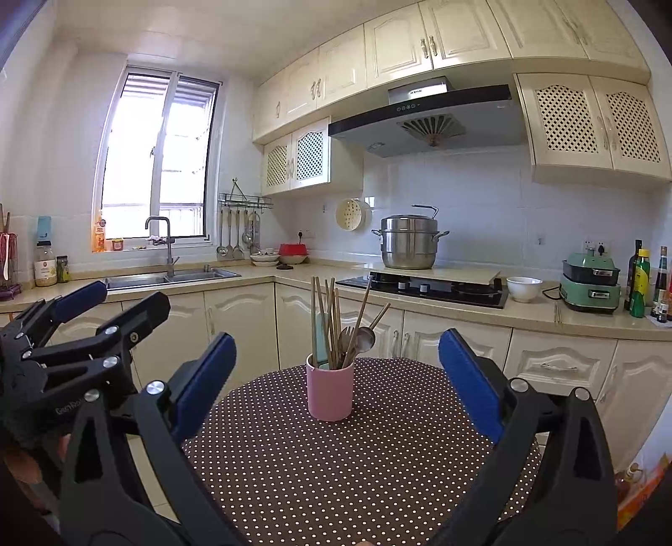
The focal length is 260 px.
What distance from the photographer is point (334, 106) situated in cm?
127.7

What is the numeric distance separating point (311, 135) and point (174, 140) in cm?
102.2

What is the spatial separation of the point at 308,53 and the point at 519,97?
136.2 cm

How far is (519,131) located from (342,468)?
131.7cm

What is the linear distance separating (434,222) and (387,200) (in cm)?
54.8

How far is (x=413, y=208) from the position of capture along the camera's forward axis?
58.68 inches

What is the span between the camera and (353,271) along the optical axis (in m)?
1.753

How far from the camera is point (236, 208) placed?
1867 mm

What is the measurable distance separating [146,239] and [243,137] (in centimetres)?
107.8

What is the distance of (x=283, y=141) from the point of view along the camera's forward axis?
5.754 ft

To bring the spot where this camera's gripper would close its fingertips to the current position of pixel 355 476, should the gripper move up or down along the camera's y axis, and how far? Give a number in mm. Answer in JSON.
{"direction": "down", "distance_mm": 300}

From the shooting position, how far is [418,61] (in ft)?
2.872

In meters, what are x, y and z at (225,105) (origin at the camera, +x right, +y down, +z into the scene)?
(-0.891, -1.213, 1.597)

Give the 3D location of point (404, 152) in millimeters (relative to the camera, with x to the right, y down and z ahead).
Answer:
(391, -656, 1428)

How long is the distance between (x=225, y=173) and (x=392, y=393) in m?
1.841

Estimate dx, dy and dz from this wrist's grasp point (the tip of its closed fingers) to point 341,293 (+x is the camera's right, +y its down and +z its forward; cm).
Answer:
(0.8, 11.4, 103.9)

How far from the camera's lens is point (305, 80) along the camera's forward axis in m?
1.363

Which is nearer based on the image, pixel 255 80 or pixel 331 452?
pixel 331 452

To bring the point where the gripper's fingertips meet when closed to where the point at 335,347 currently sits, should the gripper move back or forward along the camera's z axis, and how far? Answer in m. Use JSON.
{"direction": "forward", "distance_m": 0.302}

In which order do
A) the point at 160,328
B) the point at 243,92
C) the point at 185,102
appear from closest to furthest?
the point at 160,328
the point at 185,102
the point at 243,92

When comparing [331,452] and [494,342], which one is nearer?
[331,452]

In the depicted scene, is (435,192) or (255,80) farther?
(255,80)

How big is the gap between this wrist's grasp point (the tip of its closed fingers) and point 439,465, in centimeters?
38.3

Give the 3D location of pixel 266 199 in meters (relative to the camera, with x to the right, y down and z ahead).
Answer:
(-0.610, -0.513, 2.054)

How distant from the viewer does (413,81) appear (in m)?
0.952

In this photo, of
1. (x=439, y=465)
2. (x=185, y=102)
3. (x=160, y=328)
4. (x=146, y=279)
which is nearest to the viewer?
(x=439, y=465)

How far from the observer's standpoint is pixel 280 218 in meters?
2.197
